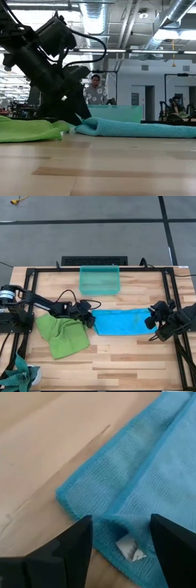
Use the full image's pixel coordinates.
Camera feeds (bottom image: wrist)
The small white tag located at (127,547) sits 2.0 cm from the gripper's fingertips.
